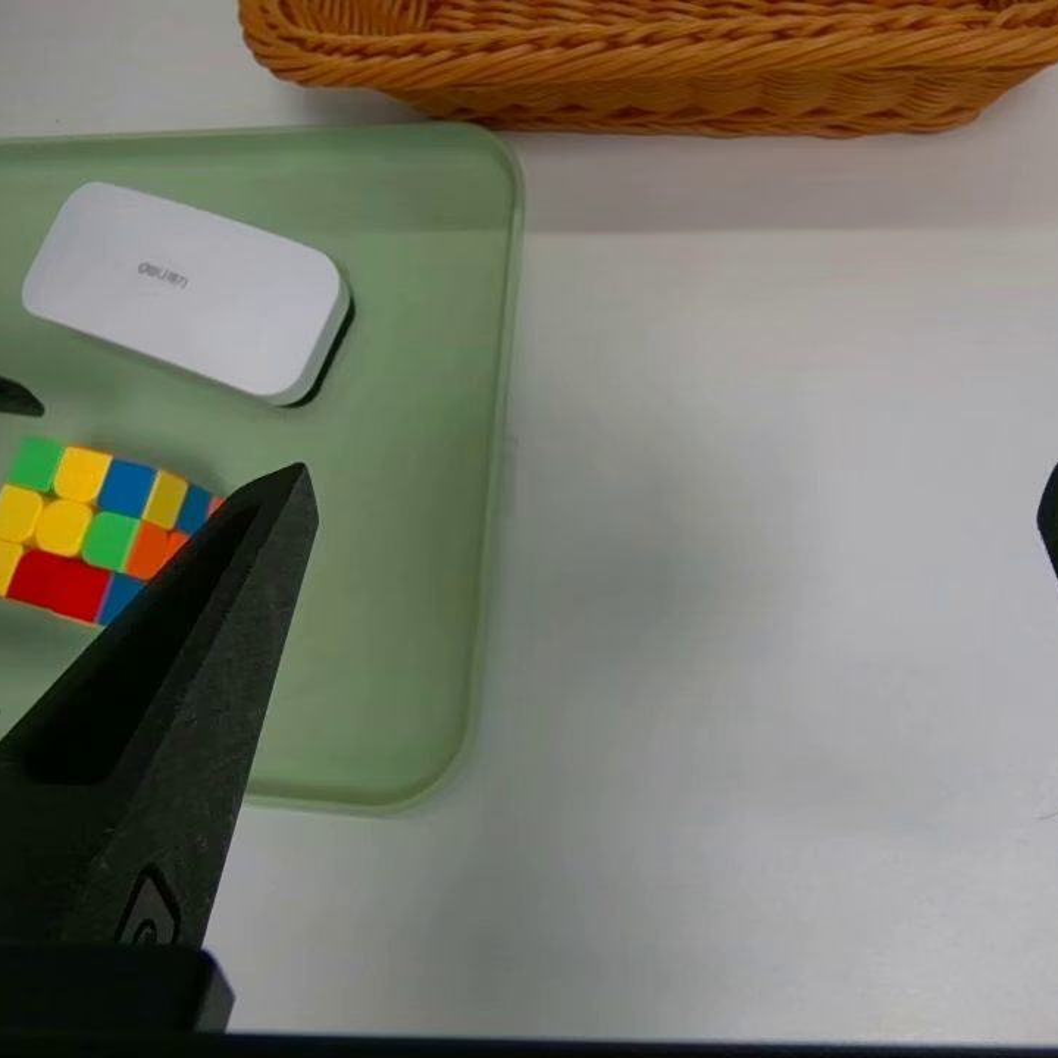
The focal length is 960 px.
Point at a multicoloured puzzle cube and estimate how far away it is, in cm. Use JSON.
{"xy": [97, 516], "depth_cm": 31.4}
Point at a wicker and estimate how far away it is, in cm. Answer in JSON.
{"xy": [725, 68], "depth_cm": 29.0}
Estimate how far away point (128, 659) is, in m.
0.087
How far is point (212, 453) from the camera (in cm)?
37.6
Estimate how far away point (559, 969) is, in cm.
31.5
